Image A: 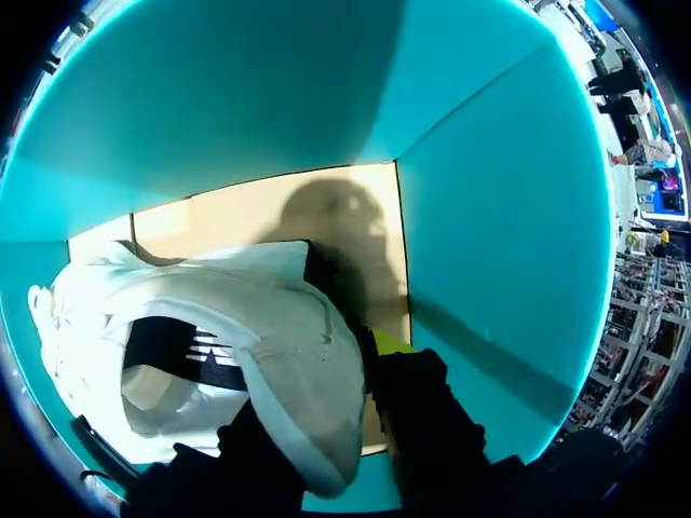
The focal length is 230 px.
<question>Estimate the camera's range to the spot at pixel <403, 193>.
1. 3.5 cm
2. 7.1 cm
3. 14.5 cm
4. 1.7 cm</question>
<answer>3</answer>
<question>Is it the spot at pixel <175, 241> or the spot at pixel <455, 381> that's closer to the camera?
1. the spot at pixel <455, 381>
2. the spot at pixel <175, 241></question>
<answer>1</answer>
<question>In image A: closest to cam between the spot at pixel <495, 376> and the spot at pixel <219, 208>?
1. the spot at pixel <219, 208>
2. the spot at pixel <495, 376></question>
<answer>2</answer>
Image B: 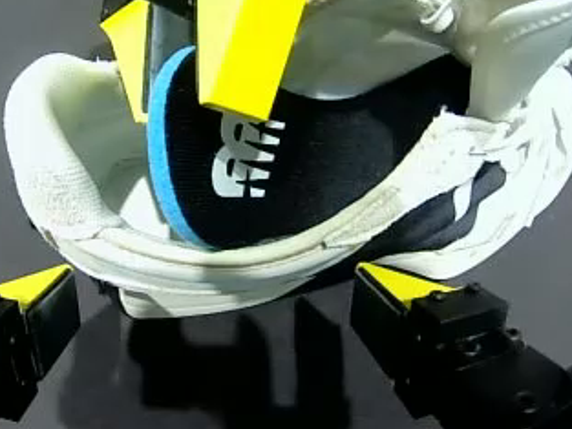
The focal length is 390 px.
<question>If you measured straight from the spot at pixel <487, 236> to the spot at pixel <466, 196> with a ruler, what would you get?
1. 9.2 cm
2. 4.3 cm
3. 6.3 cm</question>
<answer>2</answer>
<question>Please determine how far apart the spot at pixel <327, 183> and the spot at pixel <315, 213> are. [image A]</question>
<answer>2.0 cm.</answer>
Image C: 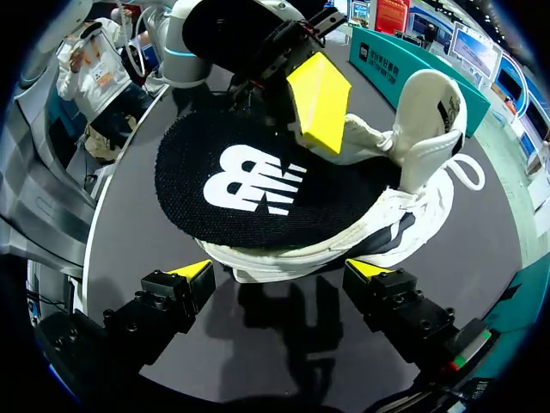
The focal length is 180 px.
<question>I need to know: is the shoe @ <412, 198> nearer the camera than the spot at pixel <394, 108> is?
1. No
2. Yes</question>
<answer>2</answer>
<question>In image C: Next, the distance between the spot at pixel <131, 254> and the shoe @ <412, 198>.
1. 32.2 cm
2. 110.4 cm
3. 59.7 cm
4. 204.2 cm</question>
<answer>1</answer>
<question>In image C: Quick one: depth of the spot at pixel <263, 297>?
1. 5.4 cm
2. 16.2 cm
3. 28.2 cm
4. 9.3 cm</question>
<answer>2</answer>
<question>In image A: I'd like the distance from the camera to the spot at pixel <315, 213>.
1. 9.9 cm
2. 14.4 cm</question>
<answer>2</answer>
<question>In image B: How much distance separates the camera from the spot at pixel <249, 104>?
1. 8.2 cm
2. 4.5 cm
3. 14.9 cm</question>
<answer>1</answer>
